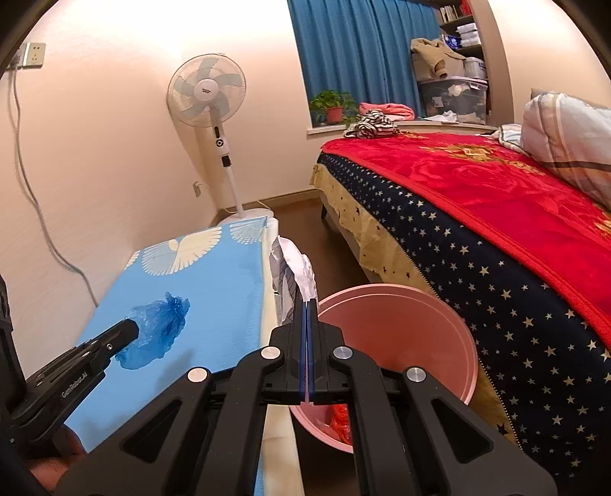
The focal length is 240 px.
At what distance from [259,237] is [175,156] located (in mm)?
911

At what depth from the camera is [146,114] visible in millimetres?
720

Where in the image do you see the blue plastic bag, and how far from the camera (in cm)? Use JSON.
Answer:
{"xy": [157, 335], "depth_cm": 17.4}

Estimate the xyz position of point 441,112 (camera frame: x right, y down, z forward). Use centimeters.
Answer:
(132.4, -134.6, 170.1)

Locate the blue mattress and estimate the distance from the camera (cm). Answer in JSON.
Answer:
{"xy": [214, 297], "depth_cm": 38.9}

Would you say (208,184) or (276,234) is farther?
(208,184)

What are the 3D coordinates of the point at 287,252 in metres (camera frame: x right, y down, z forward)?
(-0.012, 0.001, 0.153)

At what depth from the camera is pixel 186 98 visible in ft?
3.06

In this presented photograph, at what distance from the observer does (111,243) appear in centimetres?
50.8

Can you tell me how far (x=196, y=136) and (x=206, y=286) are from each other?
1.36 meters

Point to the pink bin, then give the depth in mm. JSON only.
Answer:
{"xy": [397, 328], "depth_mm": 356}

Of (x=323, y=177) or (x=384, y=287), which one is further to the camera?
(x=323, y=177)

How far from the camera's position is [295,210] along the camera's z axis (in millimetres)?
1604

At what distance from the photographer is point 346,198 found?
0.72m

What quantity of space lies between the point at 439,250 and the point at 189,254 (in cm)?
54.6

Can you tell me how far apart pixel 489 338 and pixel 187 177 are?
1.41 m

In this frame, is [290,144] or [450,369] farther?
[290,144]

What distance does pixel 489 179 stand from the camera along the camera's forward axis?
311mm

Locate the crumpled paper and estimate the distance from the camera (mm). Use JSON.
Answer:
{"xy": [294, 271], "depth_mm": 144}

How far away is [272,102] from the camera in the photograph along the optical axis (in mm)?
1304

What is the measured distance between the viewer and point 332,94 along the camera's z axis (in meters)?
1.51
